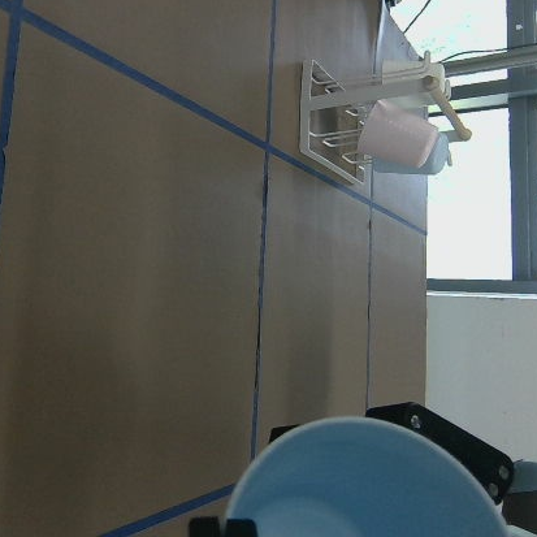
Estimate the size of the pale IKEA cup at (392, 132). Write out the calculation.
True size ≈ 8.8 cm
Endpoints: (366, 123), (432, 147)
Apparent size = √((432 − 366)² + (147 − 123)²) = 70 px
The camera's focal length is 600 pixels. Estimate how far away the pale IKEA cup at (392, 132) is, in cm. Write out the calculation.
Distance from the camera = focal length × true size / apparent size = 600 × 8.8 / 70 = 75.4 cm
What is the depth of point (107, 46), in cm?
51.5
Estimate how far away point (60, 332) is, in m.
0.46
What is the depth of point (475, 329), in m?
2.38
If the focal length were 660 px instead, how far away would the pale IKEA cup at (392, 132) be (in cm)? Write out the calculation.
Distance from the camera = focal length × true size / apparent size = 660 × 8.8 / 70 = 83.0 cm
